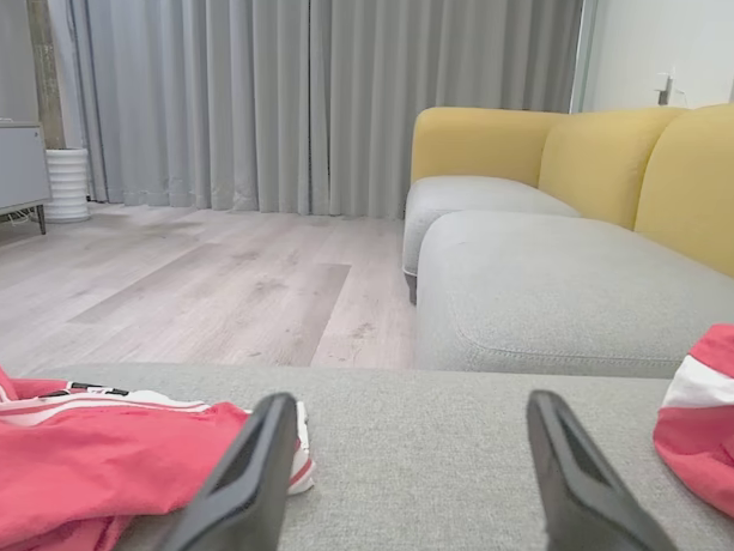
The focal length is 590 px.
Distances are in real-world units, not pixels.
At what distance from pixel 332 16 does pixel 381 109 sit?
0.57 m

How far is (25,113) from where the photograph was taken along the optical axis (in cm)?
323.3

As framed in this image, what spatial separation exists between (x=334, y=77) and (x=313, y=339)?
2432 millimetres

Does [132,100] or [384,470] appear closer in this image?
[384,470]

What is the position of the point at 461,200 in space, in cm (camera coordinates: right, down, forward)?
(31.3, -24.1, 196.5)

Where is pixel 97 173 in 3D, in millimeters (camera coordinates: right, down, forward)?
(-1651, -615, 3835)

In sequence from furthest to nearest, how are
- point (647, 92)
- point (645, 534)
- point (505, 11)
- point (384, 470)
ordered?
point (505, 11), point (647, 92), point (384, 470), point (645, 534)

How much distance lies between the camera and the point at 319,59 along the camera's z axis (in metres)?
3.66

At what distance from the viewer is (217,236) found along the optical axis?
9.771 feet

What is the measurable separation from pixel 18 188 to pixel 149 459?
2758mm

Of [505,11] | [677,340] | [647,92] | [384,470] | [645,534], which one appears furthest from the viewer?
[505,11]

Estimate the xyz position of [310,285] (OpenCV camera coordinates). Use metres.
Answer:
(-0.202, 0.042, 2.172)

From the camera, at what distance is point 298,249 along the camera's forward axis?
2.79 metres

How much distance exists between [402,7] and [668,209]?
8.444 feet

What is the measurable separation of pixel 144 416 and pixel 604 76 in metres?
3.19

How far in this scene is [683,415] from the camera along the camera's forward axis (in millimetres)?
319

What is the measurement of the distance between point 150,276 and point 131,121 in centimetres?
191.8

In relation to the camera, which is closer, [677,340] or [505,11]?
[677,340]

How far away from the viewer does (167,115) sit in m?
3.76

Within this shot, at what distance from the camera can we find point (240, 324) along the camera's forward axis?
5.724 ft

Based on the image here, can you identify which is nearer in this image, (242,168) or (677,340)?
(677,340)

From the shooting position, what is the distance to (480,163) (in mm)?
2905

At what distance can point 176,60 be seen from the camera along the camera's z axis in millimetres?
3700
